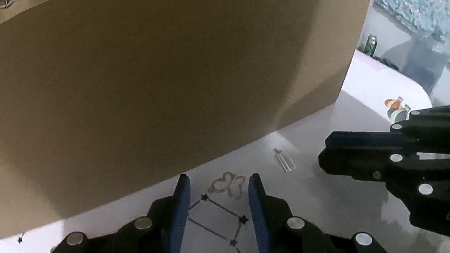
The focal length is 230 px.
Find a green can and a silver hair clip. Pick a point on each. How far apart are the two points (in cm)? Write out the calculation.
Green can: pixel (372, 44), depth ≈ 121.8 cm
Silver hair clip: pixel (285, 161), depth ≈ 14.0 cm
Difference in the image plane ≈ 112.4 cm
Depth difference = 121.8 − 14.0 = 107.8 cm
Straight-line distance = √(difference in the image plane² + depth difference²) = √(112.4² + 107.8²) = 155.7 cm
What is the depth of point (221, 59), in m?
0.09
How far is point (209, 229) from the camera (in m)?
0.11
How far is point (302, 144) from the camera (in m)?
0.15
